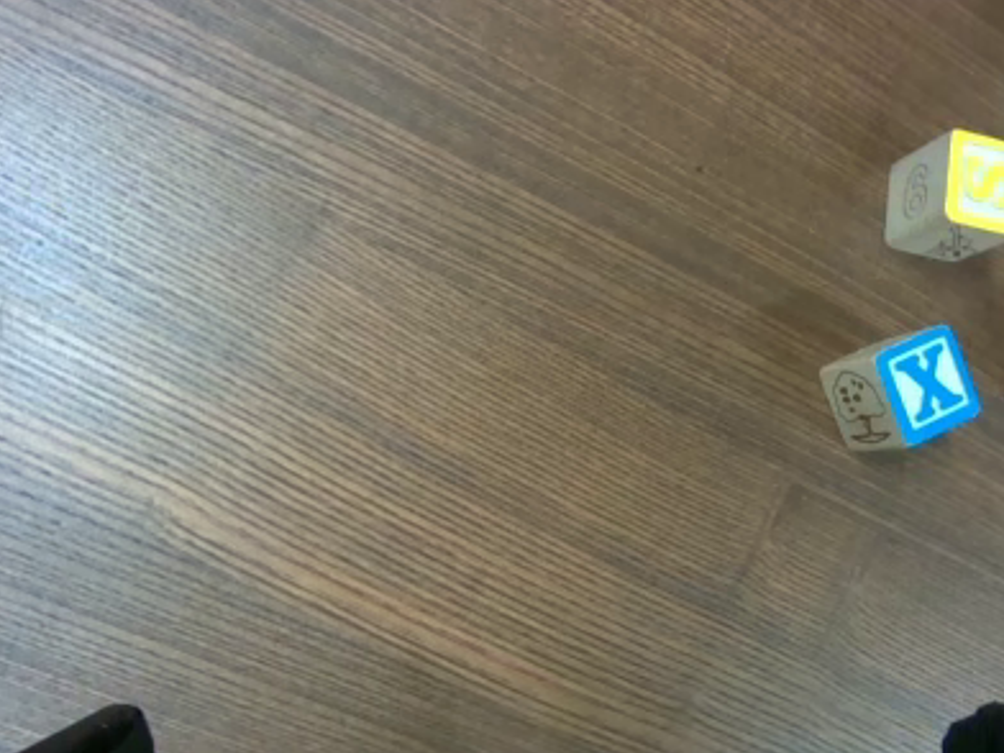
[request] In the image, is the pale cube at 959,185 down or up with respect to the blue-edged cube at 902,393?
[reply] up
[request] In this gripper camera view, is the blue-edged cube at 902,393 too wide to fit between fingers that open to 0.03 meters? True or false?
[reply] true
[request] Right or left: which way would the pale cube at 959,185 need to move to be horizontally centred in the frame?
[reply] left
